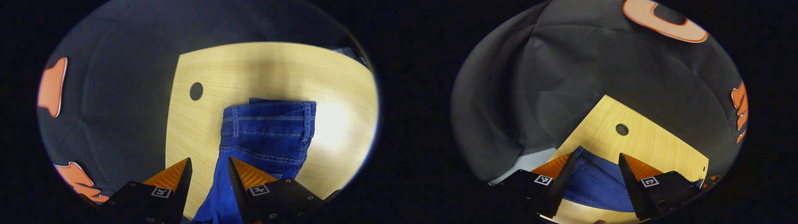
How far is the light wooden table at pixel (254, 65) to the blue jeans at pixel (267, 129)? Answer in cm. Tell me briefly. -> Straight line: 14.6cm.
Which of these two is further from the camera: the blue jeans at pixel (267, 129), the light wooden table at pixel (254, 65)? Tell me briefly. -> The light wooden table, it's more distant.
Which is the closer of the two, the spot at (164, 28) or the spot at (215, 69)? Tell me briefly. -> The spot at (215, 69) sits closer.
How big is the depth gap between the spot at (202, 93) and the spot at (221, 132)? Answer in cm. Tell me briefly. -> I'd say 6.7cm.
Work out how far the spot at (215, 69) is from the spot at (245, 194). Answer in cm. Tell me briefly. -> I get 29.4cm.
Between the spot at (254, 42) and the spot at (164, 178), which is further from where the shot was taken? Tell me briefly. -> The spot at (254, 42), I'd say.
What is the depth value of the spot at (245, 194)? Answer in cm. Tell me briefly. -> Around 6.1cm.
